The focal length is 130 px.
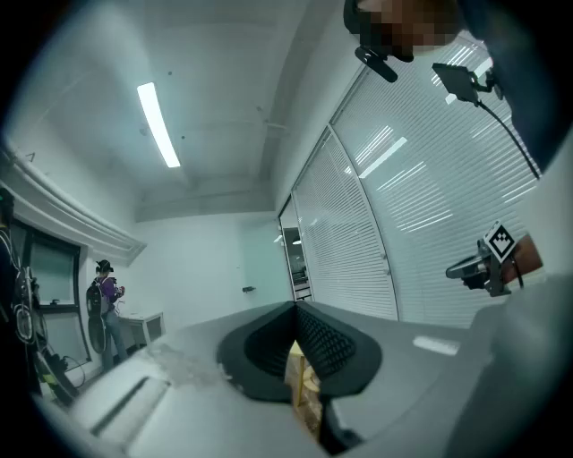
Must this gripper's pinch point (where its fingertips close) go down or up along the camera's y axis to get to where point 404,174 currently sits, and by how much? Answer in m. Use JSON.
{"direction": "up", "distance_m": 0.348}

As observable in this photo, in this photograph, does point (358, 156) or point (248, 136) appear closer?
point (358, 156)

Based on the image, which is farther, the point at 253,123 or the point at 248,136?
the point at 248,136

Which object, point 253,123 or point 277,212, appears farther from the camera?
point 277,212

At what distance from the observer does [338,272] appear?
1.179 meters

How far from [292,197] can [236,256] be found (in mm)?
1399

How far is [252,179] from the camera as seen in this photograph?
9.268 ft

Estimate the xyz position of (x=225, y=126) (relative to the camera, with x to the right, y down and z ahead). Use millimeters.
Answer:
(-991, -1609, 1666)

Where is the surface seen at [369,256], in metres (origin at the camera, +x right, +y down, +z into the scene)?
(0.548, 0.176, 0.846)

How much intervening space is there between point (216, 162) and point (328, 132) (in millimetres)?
2203

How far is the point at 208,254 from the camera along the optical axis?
2.153m

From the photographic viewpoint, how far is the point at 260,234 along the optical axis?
2.517 meters

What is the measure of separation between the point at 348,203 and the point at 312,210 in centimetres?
56.3

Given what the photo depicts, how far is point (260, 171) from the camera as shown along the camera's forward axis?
2.774 meters

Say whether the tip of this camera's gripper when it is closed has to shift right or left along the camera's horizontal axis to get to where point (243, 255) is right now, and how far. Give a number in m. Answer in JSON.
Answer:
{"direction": "left", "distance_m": 0.835}

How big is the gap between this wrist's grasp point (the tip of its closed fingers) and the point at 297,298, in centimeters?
280.2

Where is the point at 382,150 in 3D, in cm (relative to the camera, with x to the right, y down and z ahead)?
(55.0, -47.5, 63.9)

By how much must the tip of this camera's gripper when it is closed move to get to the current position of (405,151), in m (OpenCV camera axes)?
(0.595, -0.468, 0.409)

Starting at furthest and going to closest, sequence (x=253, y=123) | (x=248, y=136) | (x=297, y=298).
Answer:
(x=297, y=298), (x=248, y=136), (x=253, y=123)

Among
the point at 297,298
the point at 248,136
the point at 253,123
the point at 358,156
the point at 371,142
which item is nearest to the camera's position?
the point at 371,142

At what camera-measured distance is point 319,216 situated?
4.593 ft

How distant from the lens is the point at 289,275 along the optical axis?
2427 millimetres

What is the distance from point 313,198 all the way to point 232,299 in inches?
80.41

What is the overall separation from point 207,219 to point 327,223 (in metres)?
2.187

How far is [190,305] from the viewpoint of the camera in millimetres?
1802

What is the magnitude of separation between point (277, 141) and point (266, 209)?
1321 mm

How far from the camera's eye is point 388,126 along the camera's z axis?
560 millimetres
